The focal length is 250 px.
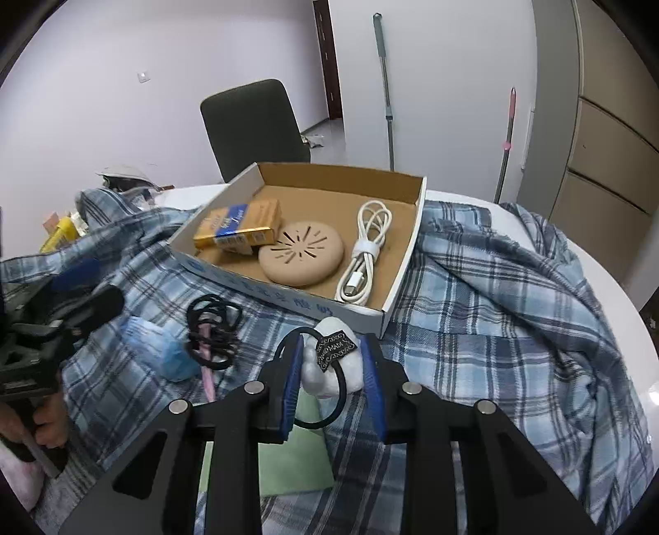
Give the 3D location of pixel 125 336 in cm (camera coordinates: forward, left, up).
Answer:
(16.2, 17.6, -5.3)

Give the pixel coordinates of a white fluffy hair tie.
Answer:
(329,362)

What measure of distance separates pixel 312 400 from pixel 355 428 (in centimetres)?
3.4

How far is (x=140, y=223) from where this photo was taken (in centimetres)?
27.3

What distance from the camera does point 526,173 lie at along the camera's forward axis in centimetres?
85.3

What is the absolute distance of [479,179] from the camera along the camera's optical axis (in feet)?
3.46

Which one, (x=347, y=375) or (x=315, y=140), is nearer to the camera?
(x=347, y=375)

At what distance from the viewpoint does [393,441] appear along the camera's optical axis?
0.06 meters

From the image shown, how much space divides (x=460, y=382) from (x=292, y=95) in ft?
11.18

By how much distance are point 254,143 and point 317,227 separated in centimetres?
87.8

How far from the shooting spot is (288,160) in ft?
3.41

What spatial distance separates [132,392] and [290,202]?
11.32 inches

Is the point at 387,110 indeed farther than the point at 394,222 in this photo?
Yes

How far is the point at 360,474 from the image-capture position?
0.12 m

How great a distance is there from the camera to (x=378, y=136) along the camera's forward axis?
1.13 metres

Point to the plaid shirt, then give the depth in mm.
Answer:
(494, 309), 187 mm

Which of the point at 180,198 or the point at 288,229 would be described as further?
the point at 180,198

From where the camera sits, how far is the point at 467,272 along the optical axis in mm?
202

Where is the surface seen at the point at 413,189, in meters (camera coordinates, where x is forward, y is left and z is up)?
(0.269, -0.098, 0.099)
